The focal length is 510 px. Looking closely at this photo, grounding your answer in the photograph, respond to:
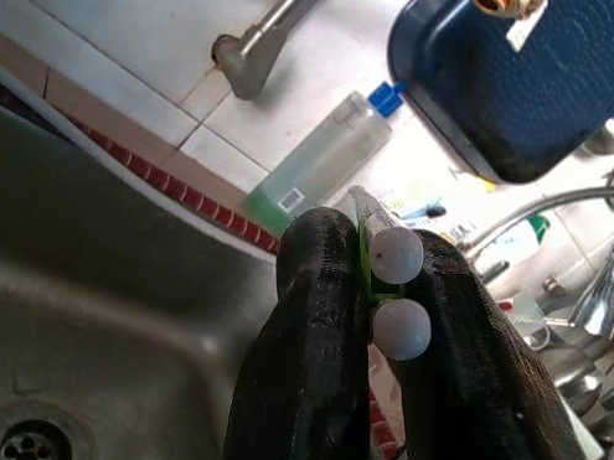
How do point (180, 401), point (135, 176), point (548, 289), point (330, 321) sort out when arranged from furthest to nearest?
point (548, 289)
point (180, 401)
point (135, 176)
point (330, 321)

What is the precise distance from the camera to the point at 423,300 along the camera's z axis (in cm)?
7.2

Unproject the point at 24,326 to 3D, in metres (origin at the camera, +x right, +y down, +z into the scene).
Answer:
(-0.231, 0.079, 0.426)

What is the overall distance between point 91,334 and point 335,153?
288 mm

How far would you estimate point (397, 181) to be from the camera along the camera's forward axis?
0.64m

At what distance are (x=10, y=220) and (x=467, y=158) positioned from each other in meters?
0.47

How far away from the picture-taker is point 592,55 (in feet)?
1.62

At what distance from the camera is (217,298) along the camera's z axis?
526 mm

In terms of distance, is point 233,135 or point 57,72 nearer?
point 57,72

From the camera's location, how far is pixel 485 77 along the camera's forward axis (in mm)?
504

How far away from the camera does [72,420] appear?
409 mm

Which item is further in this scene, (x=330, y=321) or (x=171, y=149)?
(x=171, y=149)

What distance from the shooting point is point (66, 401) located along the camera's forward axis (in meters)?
0.41

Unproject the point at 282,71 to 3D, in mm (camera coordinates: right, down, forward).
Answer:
(-24, -159, 498)

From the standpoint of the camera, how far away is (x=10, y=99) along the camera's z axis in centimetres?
35.8

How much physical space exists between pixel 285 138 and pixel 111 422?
0.32 m

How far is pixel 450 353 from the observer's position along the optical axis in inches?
2.48

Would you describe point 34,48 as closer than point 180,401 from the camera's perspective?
Yes

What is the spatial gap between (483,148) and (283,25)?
10.24 inches

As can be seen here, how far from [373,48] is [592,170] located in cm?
41.9

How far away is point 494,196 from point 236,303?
35.0 cm

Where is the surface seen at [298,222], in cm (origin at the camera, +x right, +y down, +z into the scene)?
(-0.1, -0.1, 9.2)

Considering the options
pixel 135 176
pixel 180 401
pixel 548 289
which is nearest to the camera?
pixel 135 176
